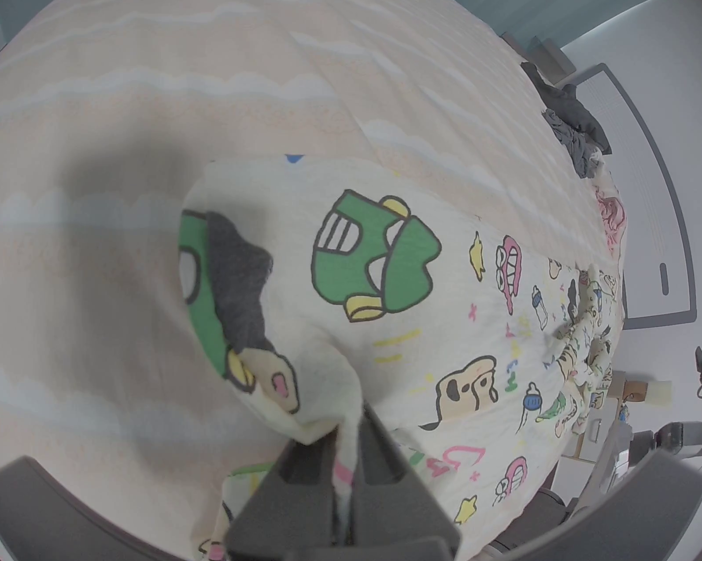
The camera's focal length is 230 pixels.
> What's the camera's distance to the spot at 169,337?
Estimated at 2.5 inches.
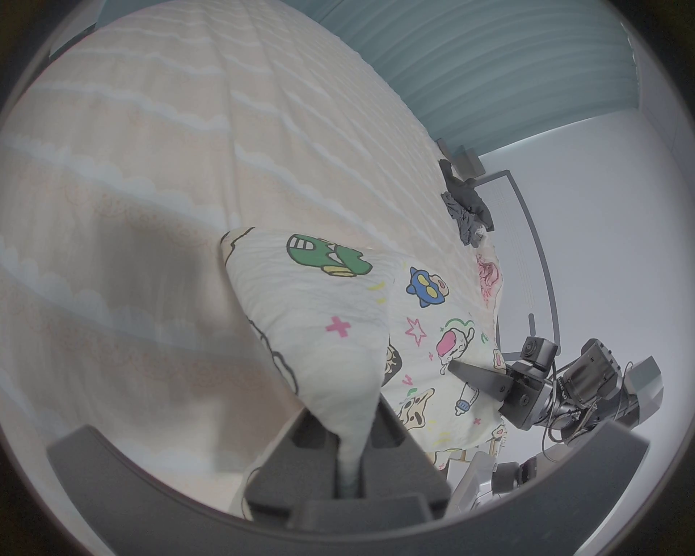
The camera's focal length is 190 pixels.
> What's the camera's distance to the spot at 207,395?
Estimated at 3.0 inches.
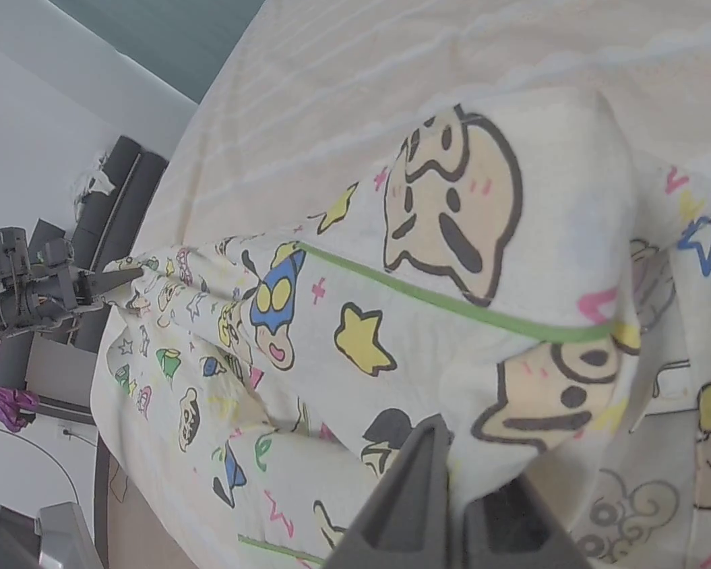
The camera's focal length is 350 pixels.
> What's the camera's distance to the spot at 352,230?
Estimated at 4.2 inches.
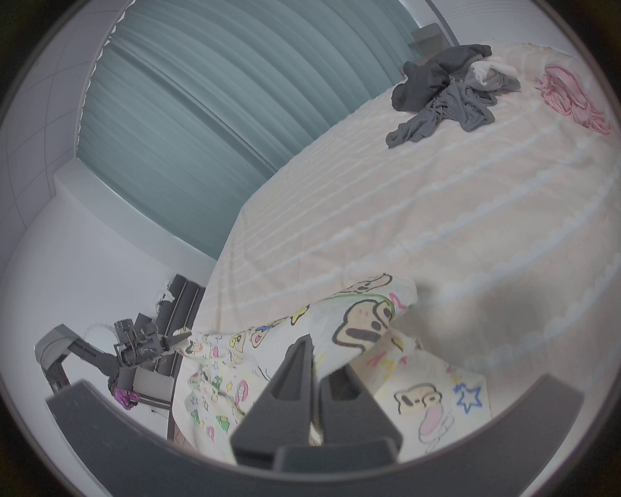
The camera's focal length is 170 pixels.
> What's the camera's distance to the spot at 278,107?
Estimated at 39.6 inches.
